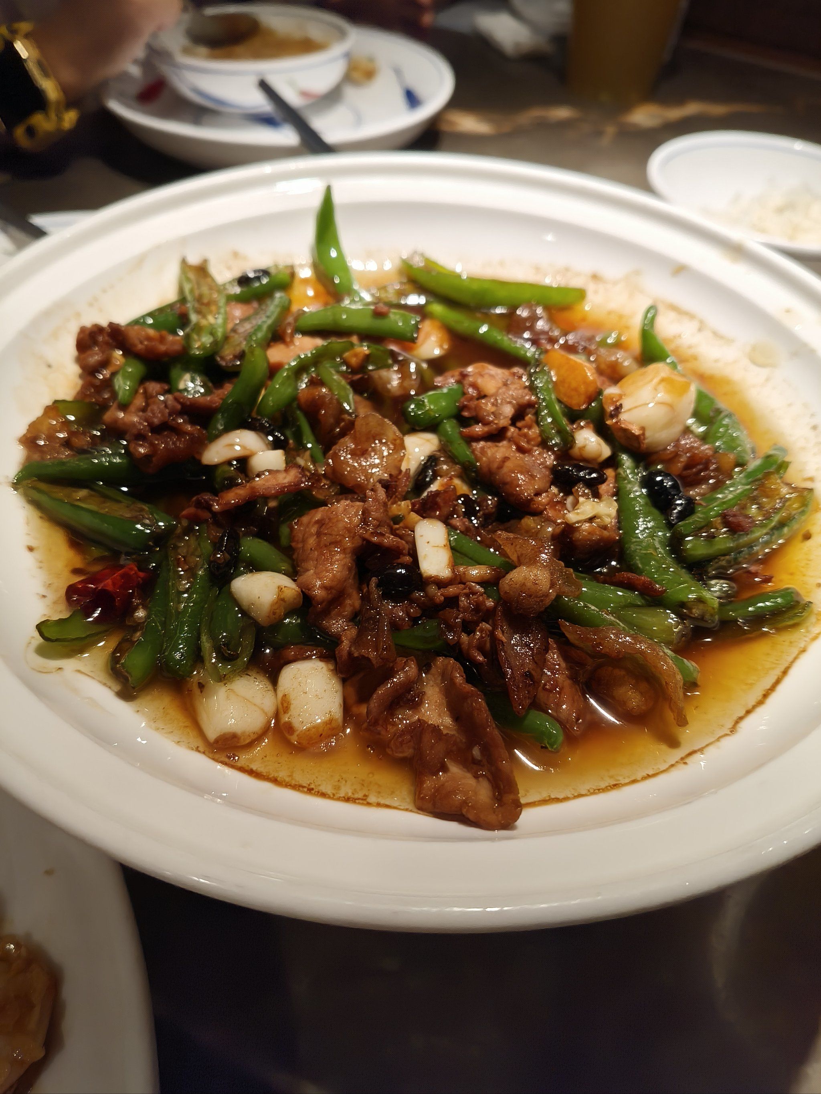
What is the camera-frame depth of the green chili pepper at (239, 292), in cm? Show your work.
Edge pixels: (150, 327), (293, 269)
Real size across the view ≈ 5.3 cm
Apparent size = √((293 − 150)² + (327 − 269)²) = 154 px
Focal length ≈ 820 px
Distance from the camera = focal length × real size / apparent size = 820 × 5.3 / 154 = 28.2 cm
